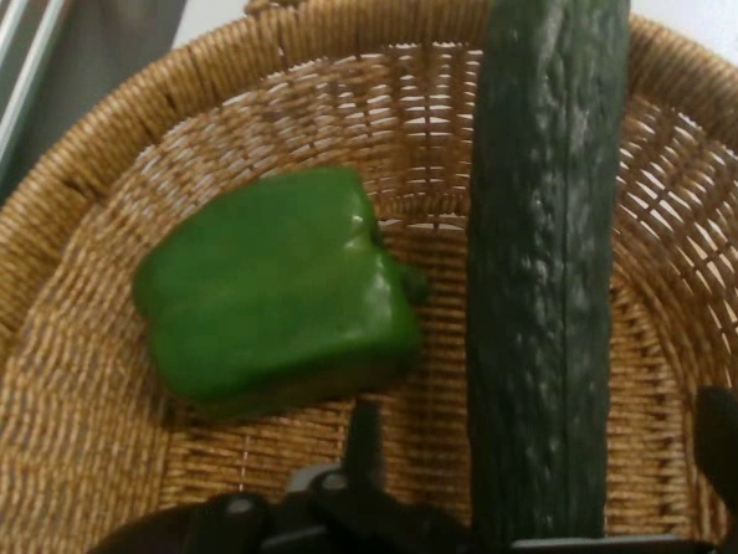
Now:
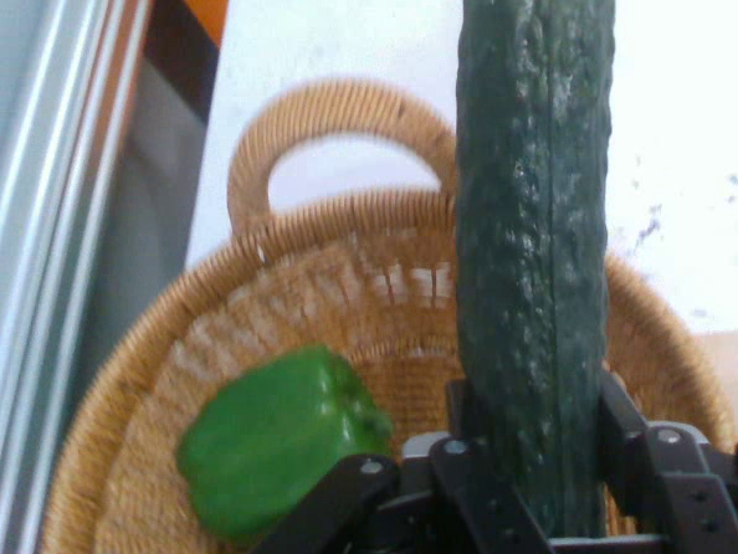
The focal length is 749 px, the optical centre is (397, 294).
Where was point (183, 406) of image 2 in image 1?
[142, 230]
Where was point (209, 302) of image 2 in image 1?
[201, 97]
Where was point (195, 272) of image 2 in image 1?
[193, 51]
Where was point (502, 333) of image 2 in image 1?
moved
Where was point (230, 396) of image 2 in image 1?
[219, 216]
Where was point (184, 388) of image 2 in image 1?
[147, 206]
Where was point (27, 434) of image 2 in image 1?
out of view
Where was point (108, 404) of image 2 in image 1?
[47, 201]
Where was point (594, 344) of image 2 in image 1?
moved
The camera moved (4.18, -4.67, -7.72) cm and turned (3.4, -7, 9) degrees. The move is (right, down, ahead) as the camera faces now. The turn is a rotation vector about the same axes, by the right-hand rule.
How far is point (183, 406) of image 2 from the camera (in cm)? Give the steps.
Same point in image 1: (142, 230)
Lens distortion: small
Corrected for the turn = (142, 230) rotated by (-3.4, 7, -9) degrees = (237, 308)
Shift in y = 308 - 406 = -98 px
Pixels from centre = 308 - 294 = 14 px
Depth = (focal length · move down - pixels from centre · move ahead) / shift = (749 · (-4.67) - 14 · (-7.72)) / (-98) = (-3497.83 - (-108.08)) / (-98) = -3389.75 / (-98) = 34.6 cm
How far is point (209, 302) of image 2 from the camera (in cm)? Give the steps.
Same point in image 1: (201, 97)
Lens distortion: small
Corrected for the turn = (201, 97) rotated by (-3.4, 7, -9) degrees = (274, 173)
Shift in y = 173 - 302 = -129 px
Pixels from centre = 173 - 294 = -121 px
Depth = (focal length · move down - pixels from centre · move ahead) / shift = (749 · (-4.67) - (-121) · (-7.72)) / (-129) = (-3497.83 - 934.12) / (-129) = -4431.95 / (-129) = 34.4 cm
